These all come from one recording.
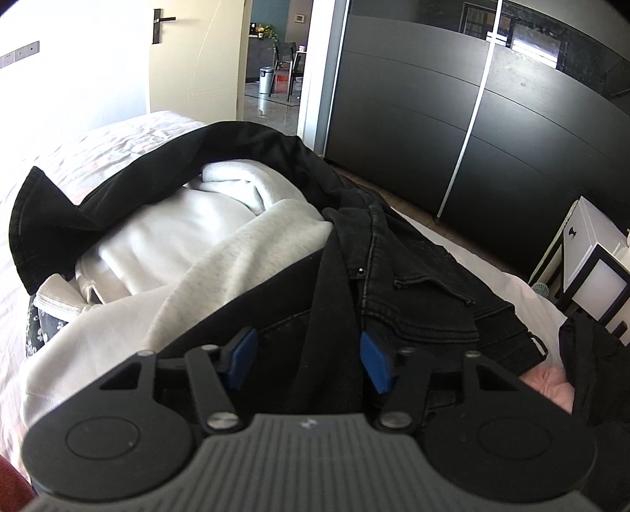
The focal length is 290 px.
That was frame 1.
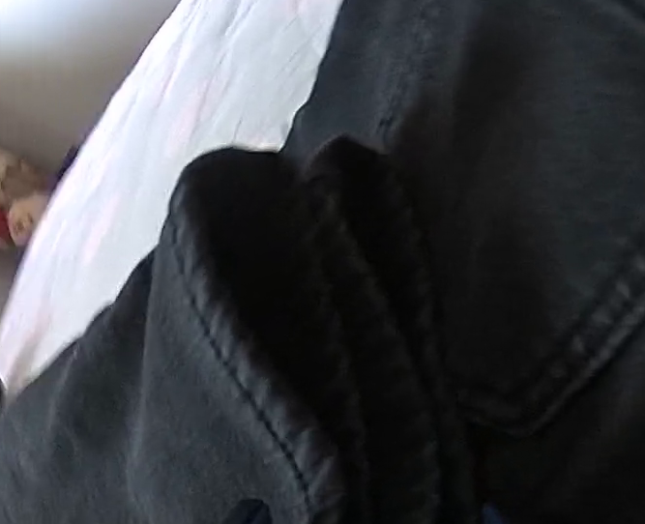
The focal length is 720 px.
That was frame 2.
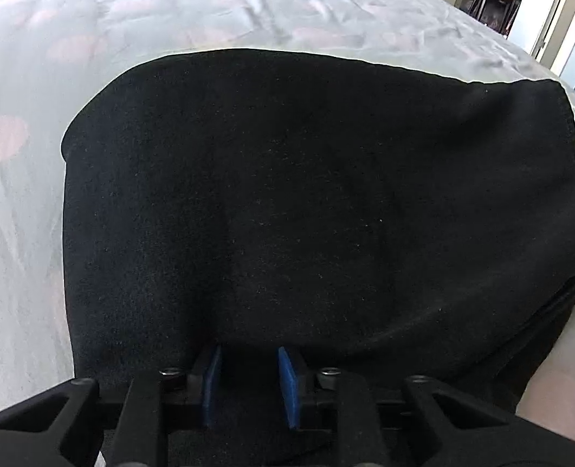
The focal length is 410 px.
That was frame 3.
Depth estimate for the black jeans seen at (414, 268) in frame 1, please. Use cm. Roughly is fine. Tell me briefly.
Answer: I'd say 25 cm.
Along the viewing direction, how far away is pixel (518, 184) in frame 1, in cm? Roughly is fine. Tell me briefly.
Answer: That's 109 cm.
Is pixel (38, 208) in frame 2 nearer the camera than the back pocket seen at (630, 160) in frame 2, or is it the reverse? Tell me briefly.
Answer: That would be the back pocket seen at (630, 160) in frame 2.
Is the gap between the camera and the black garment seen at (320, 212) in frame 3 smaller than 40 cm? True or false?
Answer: true
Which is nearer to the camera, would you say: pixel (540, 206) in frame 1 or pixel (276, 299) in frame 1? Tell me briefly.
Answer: Pixel (276, 299) in frame 1 sits closer.
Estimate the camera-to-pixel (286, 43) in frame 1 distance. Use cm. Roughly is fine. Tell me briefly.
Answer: I'd estimate 319 cm.
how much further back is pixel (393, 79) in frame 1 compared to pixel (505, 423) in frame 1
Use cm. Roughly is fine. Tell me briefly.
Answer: It's 126 cm farther away.
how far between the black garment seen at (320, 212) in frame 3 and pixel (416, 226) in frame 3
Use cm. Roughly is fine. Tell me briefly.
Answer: Straight line: 5 cm.
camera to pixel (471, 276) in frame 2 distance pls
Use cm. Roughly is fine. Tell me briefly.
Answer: I'd say 15 cm.
